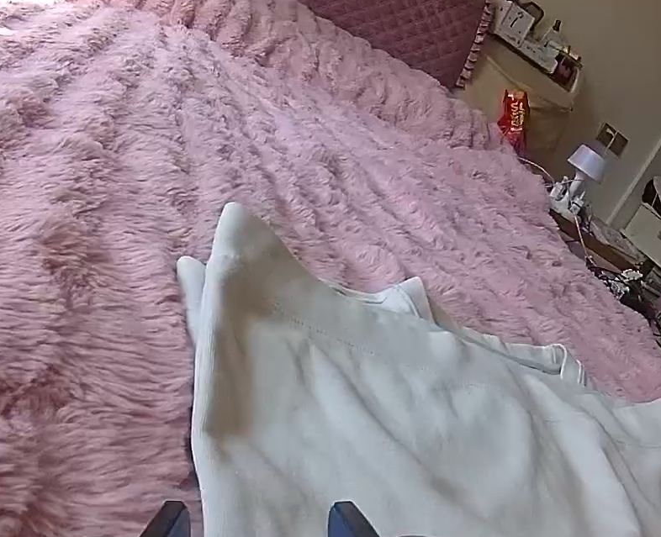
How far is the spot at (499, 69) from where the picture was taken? 6.6 feet or so.
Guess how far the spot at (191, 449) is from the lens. Maybe 0.7 feet.
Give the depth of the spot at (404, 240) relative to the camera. Roughly 2.0 feet from the viewpoint.
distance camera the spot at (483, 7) Somewhere near 6.4 feet.
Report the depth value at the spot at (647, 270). I'd say 8.5 feet.
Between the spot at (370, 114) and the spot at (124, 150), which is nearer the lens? The spot at (124, 150), it seems.
